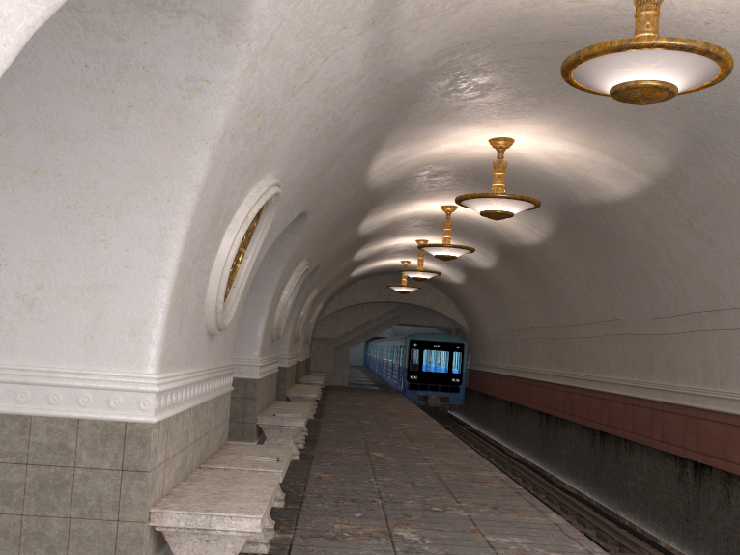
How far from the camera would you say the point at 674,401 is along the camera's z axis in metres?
11.6

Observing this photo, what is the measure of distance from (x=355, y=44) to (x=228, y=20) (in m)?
1.73

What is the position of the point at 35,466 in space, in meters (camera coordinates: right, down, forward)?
(-1.77, 1.00, 4.50)

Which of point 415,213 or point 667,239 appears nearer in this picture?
point 667,239

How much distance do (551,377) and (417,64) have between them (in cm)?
1285

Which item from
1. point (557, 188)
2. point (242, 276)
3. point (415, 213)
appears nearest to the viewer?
point (242, 276)

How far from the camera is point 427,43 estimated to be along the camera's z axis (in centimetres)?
624

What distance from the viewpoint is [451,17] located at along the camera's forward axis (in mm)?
5910

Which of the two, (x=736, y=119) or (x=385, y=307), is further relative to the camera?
(x=385, y=307)

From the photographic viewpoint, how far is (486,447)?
2207cm

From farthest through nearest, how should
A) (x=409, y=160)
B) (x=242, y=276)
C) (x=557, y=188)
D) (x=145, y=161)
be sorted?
(x=557, y=188), (x=409, y=160), (x=242, y=276), (x=145, y=161)

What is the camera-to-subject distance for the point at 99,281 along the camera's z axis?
4.57 m

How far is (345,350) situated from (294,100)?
87.0 feet

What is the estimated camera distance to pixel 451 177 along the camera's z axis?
12400mm

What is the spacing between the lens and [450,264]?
2299 centimetres

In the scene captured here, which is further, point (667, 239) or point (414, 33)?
point (667, 239)

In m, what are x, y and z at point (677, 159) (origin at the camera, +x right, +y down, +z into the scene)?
(3.14, -1.20, 8.80)

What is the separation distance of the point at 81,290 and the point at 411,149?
5.90 metres

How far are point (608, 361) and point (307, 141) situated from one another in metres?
9.55

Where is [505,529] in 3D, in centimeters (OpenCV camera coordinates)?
(114, 213, 717)

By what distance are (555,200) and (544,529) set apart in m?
6.23

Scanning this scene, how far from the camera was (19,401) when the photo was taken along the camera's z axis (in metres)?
4.52

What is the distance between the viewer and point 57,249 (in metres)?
4.55
